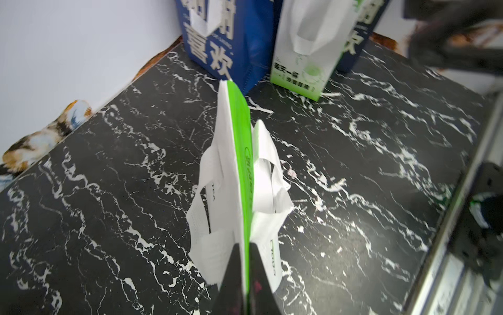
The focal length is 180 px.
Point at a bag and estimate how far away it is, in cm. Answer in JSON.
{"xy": [317, 23], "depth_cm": 26.7}
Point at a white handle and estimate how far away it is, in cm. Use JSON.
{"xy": [205, 27], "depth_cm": 31.4}
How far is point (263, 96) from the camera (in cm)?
42.0
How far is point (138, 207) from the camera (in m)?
0.341
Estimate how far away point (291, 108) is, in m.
0.410
